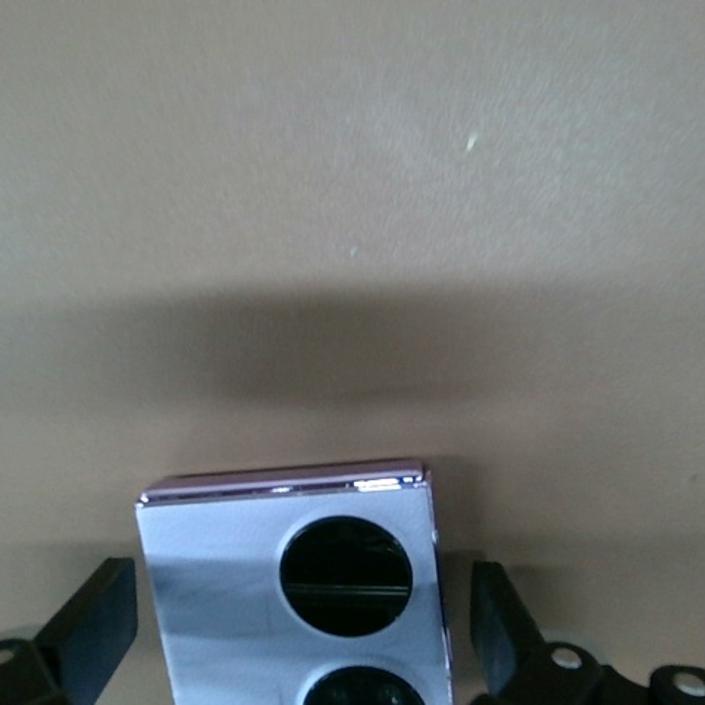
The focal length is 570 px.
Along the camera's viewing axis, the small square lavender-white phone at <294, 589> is 134 mm out.
